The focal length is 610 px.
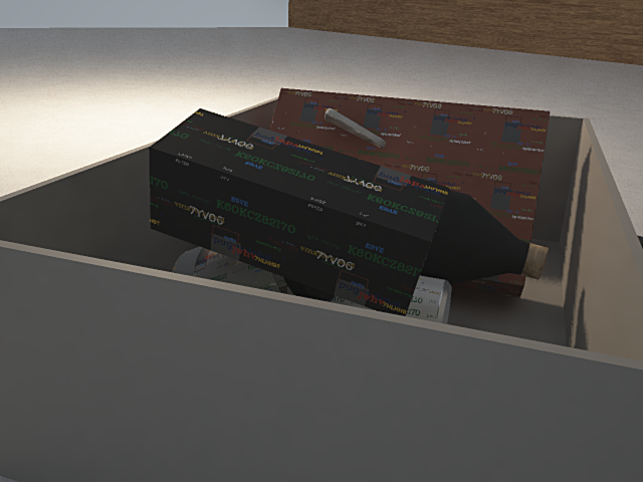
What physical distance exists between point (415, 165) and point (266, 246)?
0.31 metres

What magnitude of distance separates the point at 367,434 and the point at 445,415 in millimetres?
41

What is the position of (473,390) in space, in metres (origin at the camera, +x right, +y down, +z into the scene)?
(0.067, 0.065, 0.268)

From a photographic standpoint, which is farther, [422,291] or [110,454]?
[422,291]

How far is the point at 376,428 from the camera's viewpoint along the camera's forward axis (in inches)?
11.50

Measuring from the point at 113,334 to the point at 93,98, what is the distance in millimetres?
1588

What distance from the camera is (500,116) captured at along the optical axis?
0.67 metres

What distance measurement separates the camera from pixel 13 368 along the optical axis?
1.185 feet

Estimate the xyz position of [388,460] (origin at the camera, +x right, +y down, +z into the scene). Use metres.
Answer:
(0.032, 0.107, 0.296)

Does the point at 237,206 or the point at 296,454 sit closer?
the point at 296,454

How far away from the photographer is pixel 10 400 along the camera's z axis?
1.223ft

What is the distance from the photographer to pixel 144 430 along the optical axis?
0.34 m

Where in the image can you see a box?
(294, 209)

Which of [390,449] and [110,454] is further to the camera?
[110,454]

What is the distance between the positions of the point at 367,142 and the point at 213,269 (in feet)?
0.93

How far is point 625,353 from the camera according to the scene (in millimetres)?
330

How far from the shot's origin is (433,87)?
221.7 cm

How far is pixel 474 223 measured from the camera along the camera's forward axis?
1.742ft
